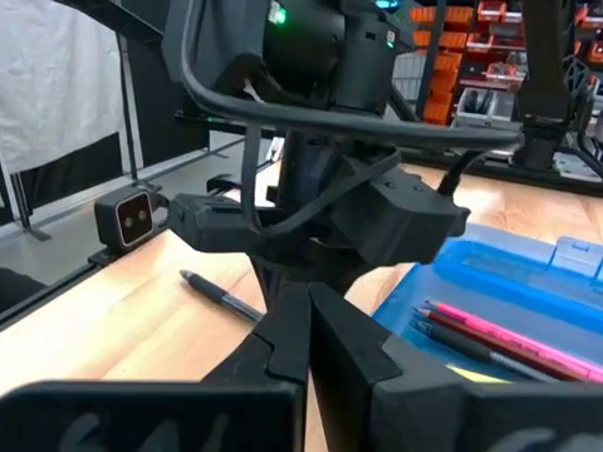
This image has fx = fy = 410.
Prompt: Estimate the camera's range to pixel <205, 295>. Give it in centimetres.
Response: 32.3 cm

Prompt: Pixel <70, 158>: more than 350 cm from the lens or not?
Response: Nope

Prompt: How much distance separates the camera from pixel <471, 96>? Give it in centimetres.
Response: 214.9 cm

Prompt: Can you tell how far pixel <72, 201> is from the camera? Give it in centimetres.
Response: 228.7 cm

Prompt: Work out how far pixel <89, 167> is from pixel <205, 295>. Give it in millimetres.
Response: 2403 mm

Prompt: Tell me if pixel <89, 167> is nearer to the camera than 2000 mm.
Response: Nope

